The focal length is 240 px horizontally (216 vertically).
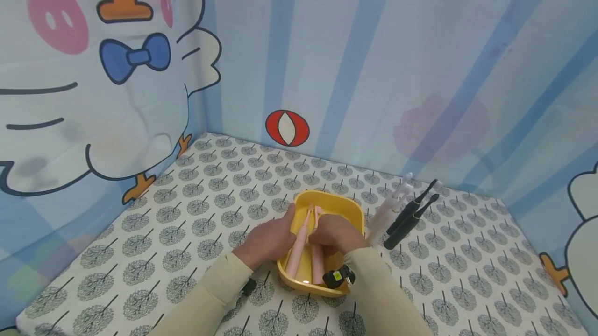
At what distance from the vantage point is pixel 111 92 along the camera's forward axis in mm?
405

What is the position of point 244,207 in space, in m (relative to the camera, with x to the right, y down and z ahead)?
(-0.135, 0.106, 0.590)

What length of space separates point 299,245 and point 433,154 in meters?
0.51

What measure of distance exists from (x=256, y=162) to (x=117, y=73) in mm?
396

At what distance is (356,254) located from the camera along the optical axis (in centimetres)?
38.8

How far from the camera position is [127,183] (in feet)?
1.70

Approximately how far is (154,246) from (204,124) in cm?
44.2

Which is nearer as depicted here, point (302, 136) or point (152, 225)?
point (152, 225)

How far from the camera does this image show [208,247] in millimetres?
495

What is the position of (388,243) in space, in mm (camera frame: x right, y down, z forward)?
(210, 197, 570)

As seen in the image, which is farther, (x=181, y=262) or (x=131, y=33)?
(x=181, y=262)

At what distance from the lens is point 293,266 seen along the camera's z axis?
0.47m

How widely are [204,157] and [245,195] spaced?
0.19m

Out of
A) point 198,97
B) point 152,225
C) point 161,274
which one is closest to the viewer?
point 161,274

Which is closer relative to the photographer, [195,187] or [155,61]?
[155,61]

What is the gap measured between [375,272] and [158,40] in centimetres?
59.2

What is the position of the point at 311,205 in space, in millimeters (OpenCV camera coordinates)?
(29, 102, 601)

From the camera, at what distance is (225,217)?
1.835 feet

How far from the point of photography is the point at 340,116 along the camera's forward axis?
689mm

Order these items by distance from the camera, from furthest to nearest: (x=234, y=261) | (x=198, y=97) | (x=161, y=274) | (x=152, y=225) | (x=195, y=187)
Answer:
(x=198, y=97)
(x=195, y=187)
(x=152, y=225)
(x=161, y=274)
(x=234, y=261)

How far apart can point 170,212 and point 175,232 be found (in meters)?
0.06

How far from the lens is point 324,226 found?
1.492 feet

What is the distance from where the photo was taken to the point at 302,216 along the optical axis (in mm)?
590
